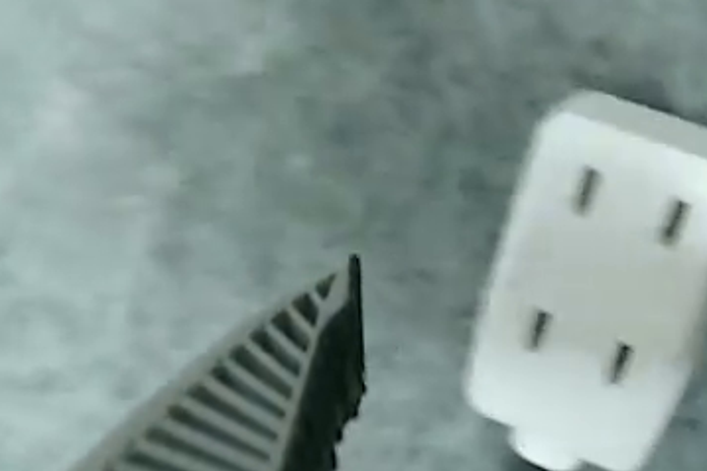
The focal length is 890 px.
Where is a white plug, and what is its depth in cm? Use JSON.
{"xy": [637, 205], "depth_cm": 12.1}
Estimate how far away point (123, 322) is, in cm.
15.0
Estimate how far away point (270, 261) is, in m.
0.14
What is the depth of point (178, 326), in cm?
14.9
